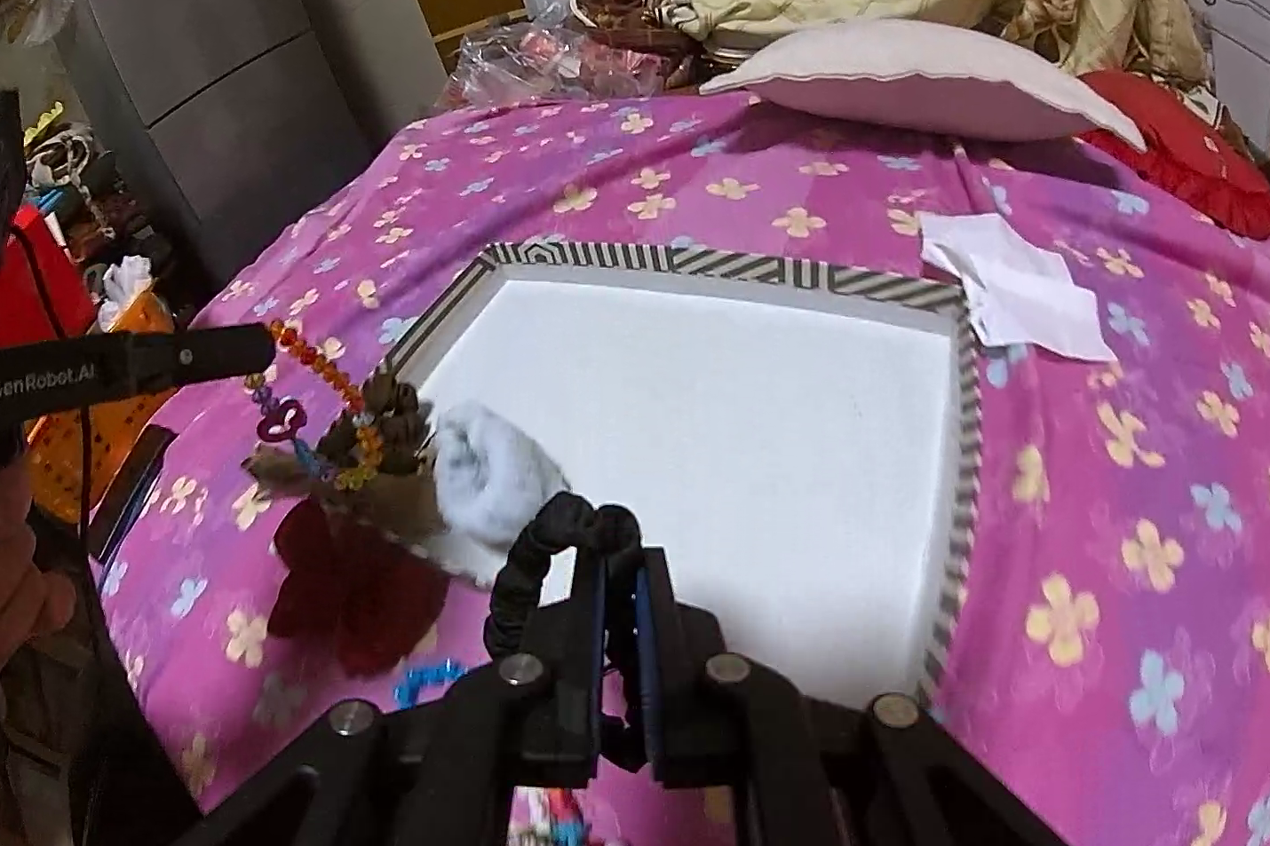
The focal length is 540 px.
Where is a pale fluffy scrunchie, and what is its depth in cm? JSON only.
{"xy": [494, 473], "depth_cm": 22.8}
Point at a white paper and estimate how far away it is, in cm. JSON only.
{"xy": [1022, 293], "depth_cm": 25.7}
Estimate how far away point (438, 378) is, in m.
0.36
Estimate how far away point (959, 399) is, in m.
0.23
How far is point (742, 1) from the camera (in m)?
0.64
